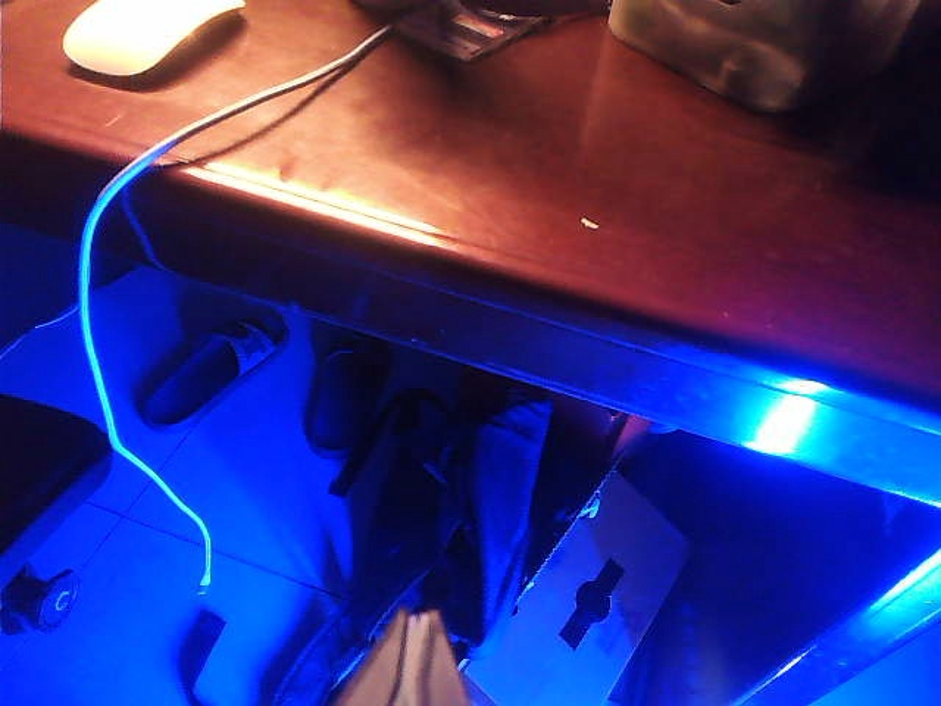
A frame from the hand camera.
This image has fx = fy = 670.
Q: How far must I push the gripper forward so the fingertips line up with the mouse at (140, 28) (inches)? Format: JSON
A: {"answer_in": 13.1}
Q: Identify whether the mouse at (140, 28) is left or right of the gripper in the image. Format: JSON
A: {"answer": "left"}
